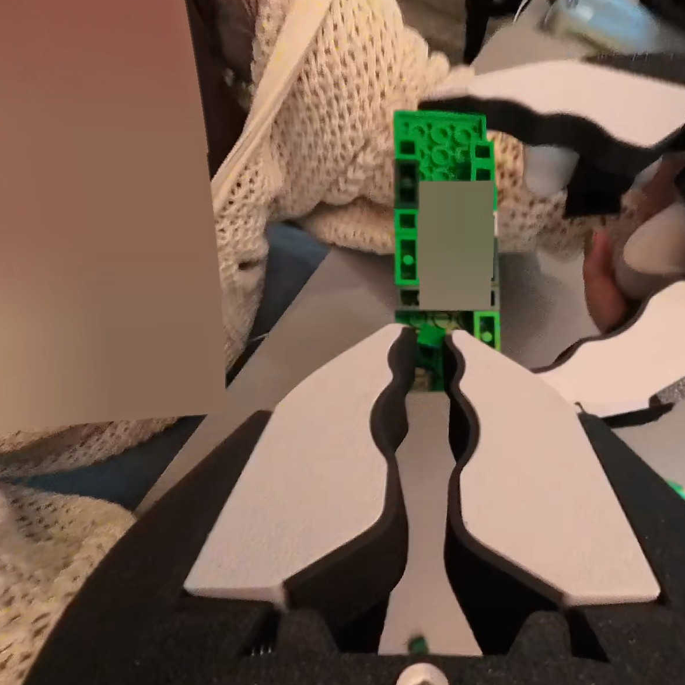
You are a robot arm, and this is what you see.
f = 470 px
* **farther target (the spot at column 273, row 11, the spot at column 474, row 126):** The spot at column 273, row 11.
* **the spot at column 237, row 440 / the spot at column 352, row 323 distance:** 27.1 cm.
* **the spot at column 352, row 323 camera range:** 35.9 cm.
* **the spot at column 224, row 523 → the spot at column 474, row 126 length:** 15.0 cm.
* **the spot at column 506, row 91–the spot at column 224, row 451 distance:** 14.5 cm.
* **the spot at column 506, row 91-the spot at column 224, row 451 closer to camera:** The spot at column 224, row 451.
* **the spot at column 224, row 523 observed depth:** 7.5 cm.
